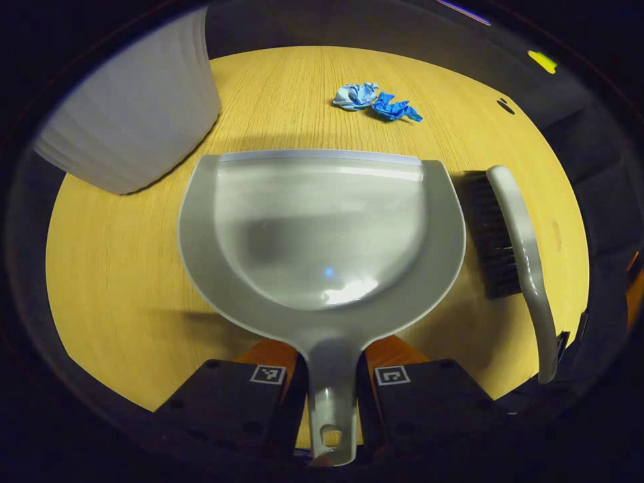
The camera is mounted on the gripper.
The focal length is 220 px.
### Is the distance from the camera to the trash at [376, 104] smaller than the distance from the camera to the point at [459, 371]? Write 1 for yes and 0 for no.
0

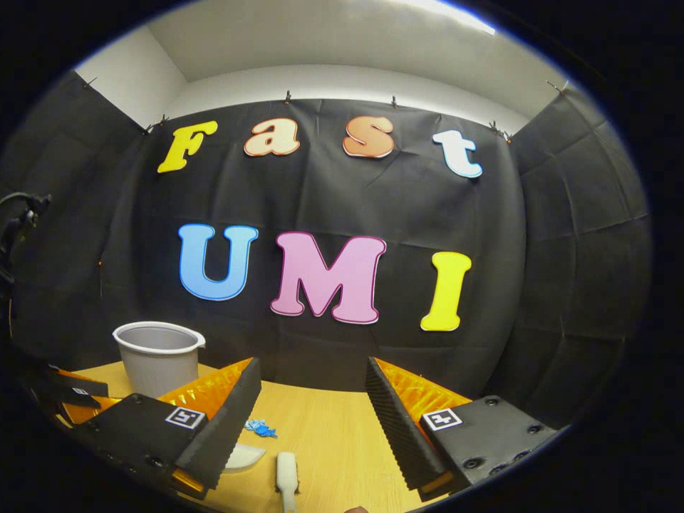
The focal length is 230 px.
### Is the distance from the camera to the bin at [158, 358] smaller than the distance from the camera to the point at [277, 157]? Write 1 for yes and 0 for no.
1

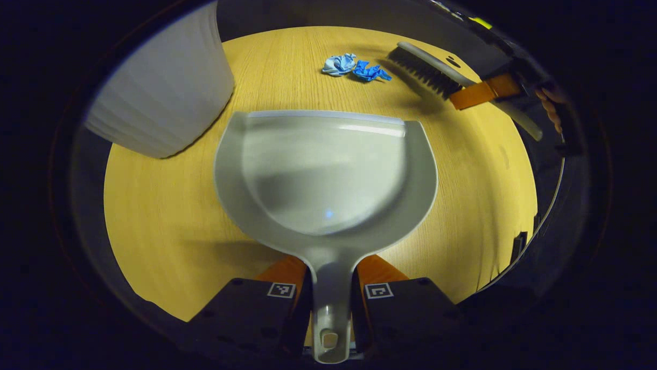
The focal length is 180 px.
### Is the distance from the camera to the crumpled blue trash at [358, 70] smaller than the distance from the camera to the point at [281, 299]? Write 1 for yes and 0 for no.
0

